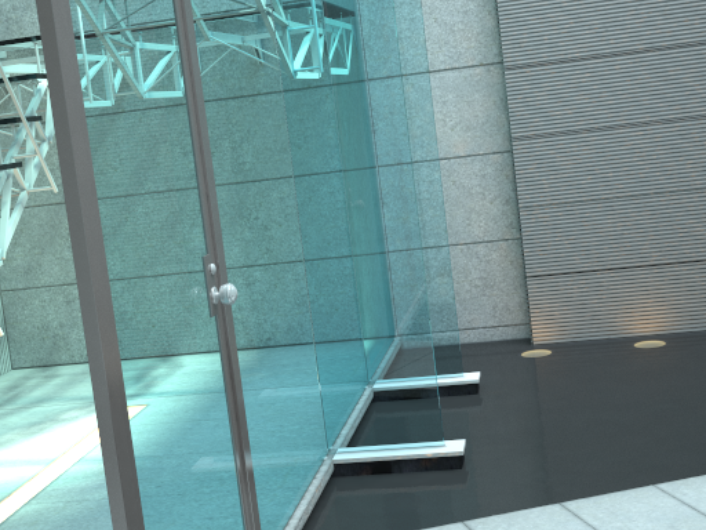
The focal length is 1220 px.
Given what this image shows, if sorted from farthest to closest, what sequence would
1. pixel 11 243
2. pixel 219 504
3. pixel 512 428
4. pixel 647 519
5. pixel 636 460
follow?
pixel 11 243 > pixel 512 428 > pixel 636 460 > pixel 647 519 > pixel 219 504

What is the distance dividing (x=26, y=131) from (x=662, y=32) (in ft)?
8.85

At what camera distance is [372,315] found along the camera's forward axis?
3.88m

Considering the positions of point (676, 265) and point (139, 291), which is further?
point (676, 265)

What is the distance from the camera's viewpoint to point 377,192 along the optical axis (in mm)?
3825

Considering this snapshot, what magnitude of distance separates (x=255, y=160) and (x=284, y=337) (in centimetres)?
52

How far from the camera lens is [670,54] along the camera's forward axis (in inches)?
208

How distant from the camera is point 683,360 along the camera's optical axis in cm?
493

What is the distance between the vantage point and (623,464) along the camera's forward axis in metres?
3.72

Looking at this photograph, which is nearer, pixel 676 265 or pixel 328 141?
pixel 328 141

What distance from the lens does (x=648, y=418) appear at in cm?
418

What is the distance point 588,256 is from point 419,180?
1.09 m

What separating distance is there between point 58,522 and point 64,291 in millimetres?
2587

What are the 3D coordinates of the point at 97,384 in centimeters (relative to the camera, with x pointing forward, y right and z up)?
(212, -45, -21)

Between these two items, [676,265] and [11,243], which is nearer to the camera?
[676,265]

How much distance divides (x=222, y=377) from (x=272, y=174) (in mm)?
881

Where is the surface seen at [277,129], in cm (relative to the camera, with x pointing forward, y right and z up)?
(371, -23, 41)

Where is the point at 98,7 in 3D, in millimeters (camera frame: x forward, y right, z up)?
(2287, -481, 487)

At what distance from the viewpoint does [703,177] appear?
532 cm

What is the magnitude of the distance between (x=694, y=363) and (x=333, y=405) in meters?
1.68

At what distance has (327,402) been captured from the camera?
3949 millimetres

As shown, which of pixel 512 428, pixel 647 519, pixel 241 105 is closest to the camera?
pixel 647 519

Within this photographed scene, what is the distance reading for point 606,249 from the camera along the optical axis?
5.45 meters
